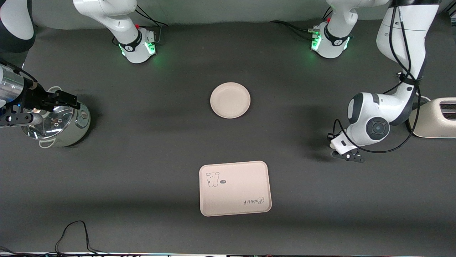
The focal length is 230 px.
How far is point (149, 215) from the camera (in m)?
0.991
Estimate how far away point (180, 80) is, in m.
1.220
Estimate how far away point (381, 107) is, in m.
0.734
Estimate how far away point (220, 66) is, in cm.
123.0
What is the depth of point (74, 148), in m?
1.120
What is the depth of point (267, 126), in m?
1.111
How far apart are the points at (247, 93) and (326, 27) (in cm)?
49.3
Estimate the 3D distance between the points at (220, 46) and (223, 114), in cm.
40.4
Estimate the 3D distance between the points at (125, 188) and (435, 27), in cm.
179.9
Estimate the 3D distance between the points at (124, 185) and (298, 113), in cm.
87.2
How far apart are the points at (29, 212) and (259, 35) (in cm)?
139.5
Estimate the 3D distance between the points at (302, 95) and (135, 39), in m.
0.869
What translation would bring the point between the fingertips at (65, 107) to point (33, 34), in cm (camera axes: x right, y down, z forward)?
9.9, -13.5, -23.9
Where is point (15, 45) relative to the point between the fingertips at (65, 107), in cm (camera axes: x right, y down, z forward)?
8.7, -10.2, -26.7
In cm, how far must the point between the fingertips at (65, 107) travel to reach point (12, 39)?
31.2
